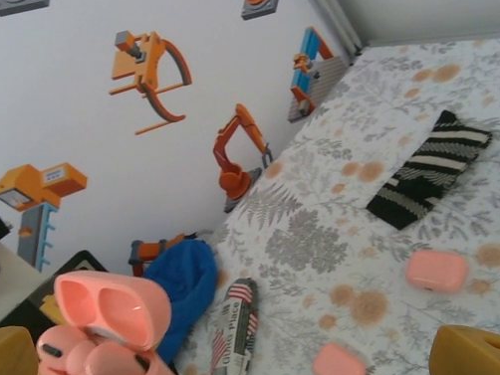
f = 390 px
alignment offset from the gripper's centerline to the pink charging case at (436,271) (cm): right 22.0 / down 17.9
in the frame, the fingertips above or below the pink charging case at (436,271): below
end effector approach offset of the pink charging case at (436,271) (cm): 27.5
